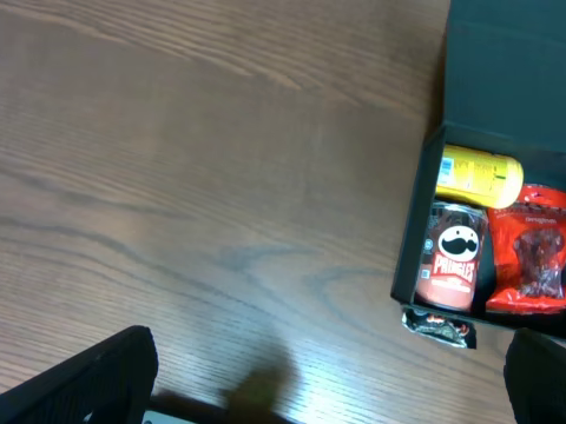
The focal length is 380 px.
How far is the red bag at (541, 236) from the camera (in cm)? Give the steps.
Actual size ≈ 14.0 cm
Edges: (541, 186), (541, 312)
Size in the image = 312 − 186 = 126 px
Depth = focal length × actual size ÷ size in the image = 380 × 14.0 ÷ 126 = 42.2 cm
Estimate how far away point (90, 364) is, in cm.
7.3
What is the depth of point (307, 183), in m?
0.45
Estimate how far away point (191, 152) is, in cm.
45.1
